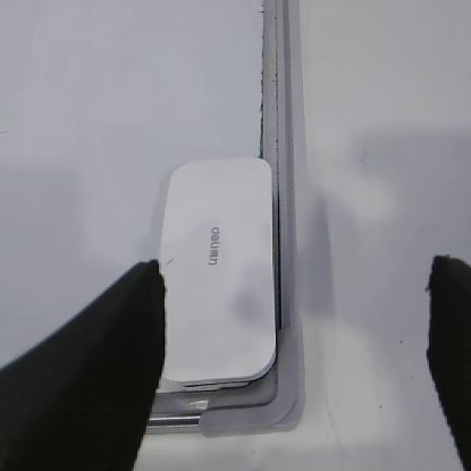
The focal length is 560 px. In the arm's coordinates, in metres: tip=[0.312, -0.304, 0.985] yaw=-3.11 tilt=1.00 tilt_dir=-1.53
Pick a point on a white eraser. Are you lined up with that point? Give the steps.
White eraser: at (218, 263)
Where the gripper would land if lowered straight down: (296, 434)
Gap right in the image: about -0.040 m
Gap up in the image: about 0.076 m
Image right, in the arm's axes = (cos(yaw), sin(yaw)) = (cos(-3.11), sin(-3.11)) = (-1.000, -0.032)
Image up, in the arm's axes = (-sin(yaw), cos(yaw)) = (0.032, -1.000)
Move = gap right * image right + gap up * image up = -0.040 * (-1.000, -0.032) + 0.076 * (0.032, -1.000) = (0.042, -0.075) m
Target = tip + move = (0.312, -0.304) + (0.042, -0.075) = (0.354, -0.379) m
Distance to move = sqrt(0.042^2 + (-0.075)^2) = 0.086 m
Lined up (within 0.02 m)? 0.086 >= 0.02, so no
